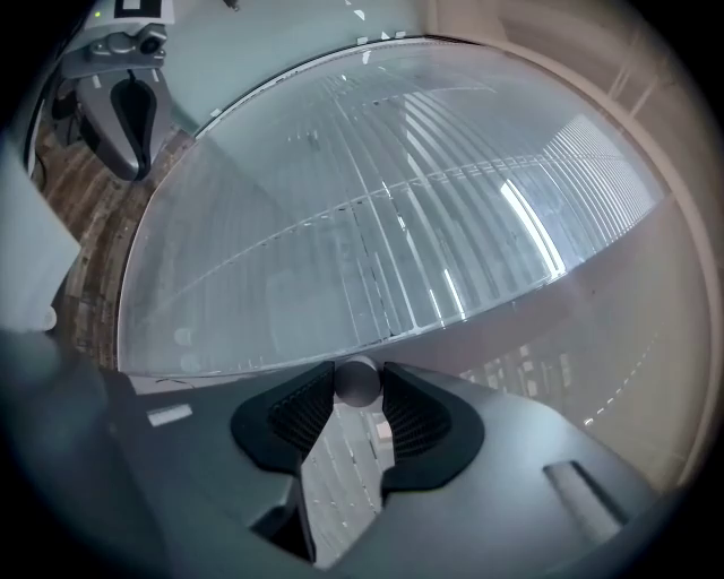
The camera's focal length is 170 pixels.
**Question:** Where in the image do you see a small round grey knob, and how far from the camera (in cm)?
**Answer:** (359, 380), 9.6 cm

